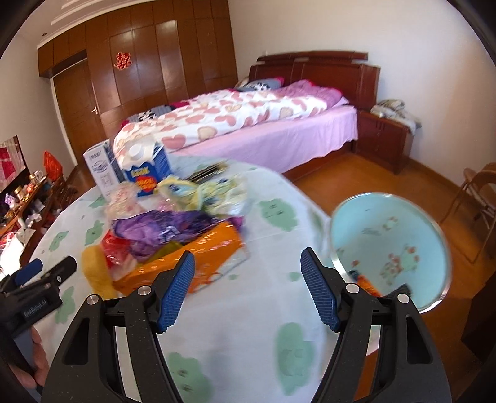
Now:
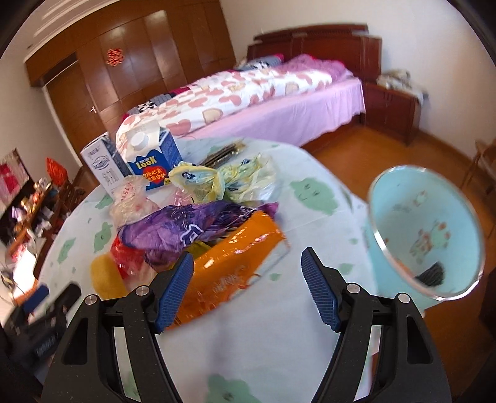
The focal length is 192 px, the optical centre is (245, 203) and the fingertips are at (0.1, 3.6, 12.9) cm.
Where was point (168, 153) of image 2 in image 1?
[159, 166]
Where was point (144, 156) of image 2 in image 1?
[138, 166]
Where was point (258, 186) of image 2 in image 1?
[230, 202]
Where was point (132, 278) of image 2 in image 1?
[117, 267]
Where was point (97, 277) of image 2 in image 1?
[87, 264]
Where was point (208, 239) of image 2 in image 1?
[182, 241]
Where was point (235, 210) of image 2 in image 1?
[207, 220]
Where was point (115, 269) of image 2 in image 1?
[104, 258]
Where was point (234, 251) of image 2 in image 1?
[200, 251]
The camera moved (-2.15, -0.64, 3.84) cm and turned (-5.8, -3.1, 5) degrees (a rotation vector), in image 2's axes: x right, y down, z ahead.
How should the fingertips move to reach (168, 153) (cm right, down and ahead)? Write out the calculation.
Match in image 1: (159, 166)
Lens distortion: small
Corrected for the turn = (159, 166) rotated by (5.8, 3.1, -5) degrees = (166, 154)
Disparity in x = 166 - 168 = -2 px, too small to triangulate
Depth ≈ 30.2 cm
Right of the camera ≈ -13.3 cm
Down from the camera ≈ -8.5 cm
Offset = (right, down, depth) - fingertips = (-13.3, -8.5, 30.2) - (0.1, 3.6, 12.9) = (-13.4, -12.1, 17.3) cm
Would the fingertips close on that exact spot? no
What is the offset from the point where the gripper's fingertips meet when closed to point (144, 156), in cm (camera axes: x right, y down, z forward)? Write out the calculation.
Match in image 1: (138, 166)
Lens distortion: too large to triangulate
Depth ≈ 27.9 cm
Right of the camera ≈ -16.8 cm
Down from the camera ≈ -7.7 cm
Offset = (right, down, depth) - fingertips = (-16.8, -7.7, 27.9) - (0.1, 3.6, 12.9) = (-16.9, -11.3, 15.0) cm
Would the fingertips close on that exact spot? no
